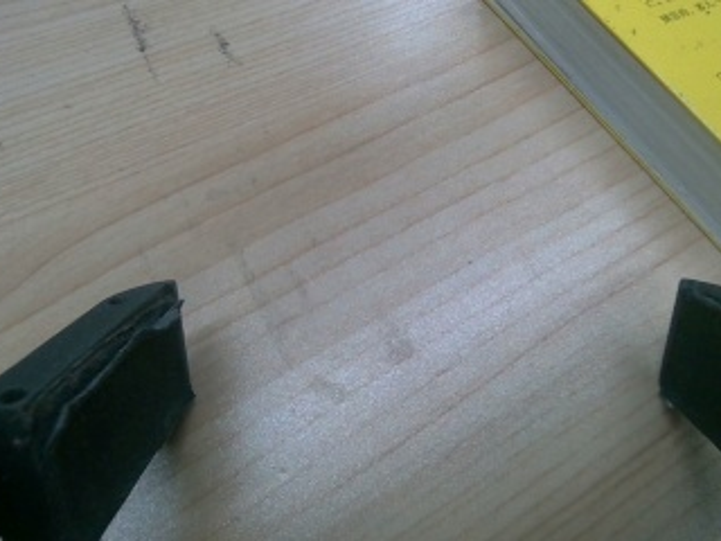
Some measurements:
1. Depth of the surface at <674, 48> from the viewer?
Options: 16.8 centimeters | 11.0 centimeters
11.0 centimeters
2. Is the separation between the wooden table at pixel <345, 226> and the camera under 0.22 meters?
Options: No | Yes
Yes
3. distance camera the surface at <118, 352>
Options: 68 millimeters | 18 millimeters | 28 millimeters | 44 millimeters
68 millimeters
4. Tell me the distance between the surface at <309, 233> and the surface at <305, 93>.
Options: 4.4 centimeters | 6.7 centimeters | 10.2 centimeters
4.4 centimeters
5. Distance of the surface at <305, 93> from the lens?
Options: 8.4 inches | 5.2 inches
5.2 inches
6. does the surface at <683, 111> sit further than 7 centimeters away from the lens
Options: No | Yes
Yes
